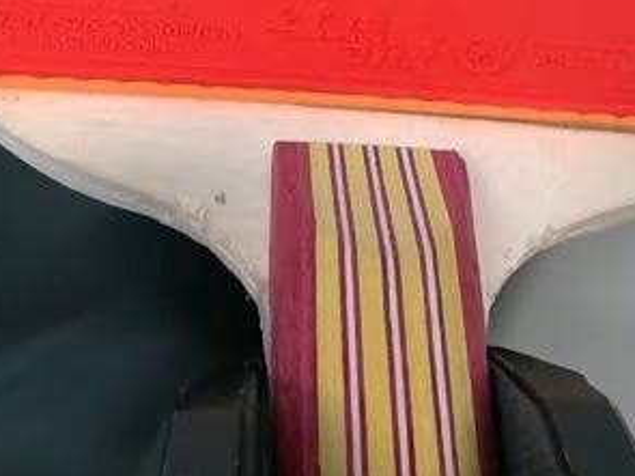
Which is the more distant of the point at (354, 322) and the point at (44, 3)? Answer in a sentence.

That's the point at (44, 3).

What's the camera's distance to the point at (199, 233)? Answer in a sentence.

I'd say 108 millimeters.

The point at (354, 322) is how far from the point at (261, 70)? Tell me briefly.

approx 44 millimeters

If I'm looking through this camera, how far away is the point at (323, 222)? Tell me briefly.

About 99 millimeters from the camera.

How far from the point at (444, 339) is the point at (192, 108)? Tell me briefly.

Roughly 48 millimeters in a straight line.

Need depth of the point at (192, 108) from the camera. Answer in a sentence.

The point at (192, 108) sits about 115 millimeters away.

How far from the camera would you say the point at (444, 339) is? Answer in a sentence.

The point at (444, 339) sits about 89 millimeters away.

